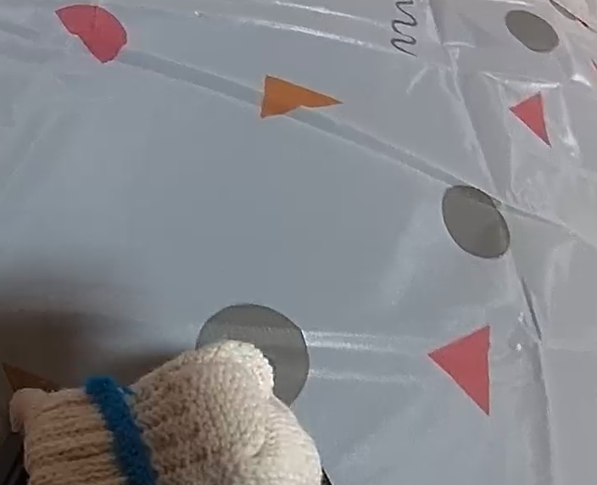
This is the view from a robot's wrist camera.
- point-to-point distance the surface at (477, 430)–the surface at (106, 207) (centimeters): 13
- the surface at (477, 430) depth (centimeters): 14
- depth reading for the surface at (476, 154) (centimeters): 21
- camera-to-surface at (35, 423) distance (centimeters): 8
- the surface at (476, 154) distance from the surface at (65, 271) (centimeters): 16
